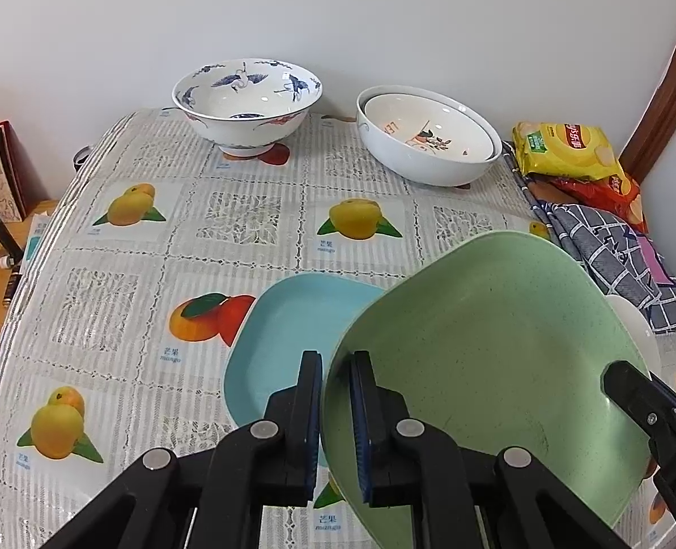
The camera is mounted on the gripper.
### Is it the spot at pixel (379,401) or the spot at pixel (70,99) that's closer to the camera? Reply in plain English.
Pretty sure it's the spot at pixel (379,401).

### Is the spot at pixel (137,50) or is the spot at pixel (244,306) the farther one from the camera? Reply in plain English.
I'd go with the spot at pixel (137,50).

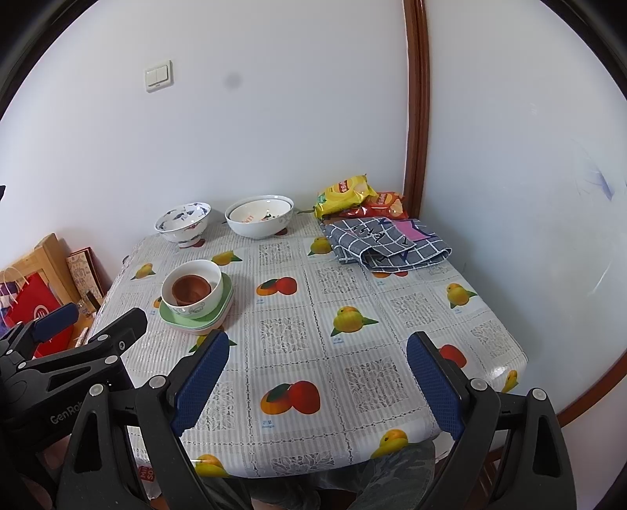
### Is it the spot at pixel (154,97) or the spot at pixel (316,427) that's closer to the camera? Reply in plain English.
Pretty sure it's the spot at pixel (316,427).

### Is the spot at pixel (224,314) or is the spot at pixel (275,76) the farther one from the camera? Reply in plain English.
I'd go with the spot at pixel (275,76).

